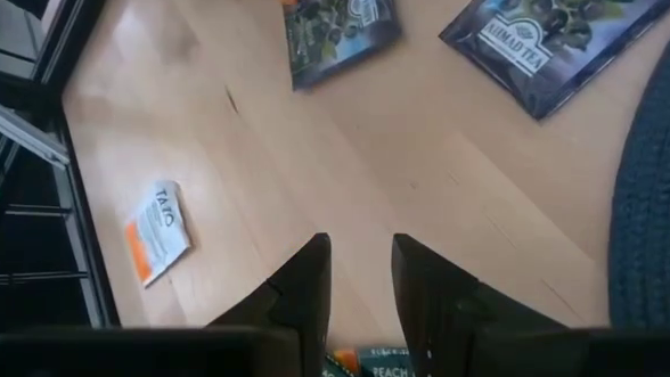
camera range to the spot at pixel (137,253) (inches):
12.6
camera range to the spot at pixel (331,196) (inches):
8.4
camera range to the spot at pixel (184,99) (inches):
12.4
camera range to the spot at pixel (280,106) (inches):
9.7
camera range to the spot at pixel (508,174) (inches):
6.3
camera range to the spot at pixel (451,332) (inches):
2.8
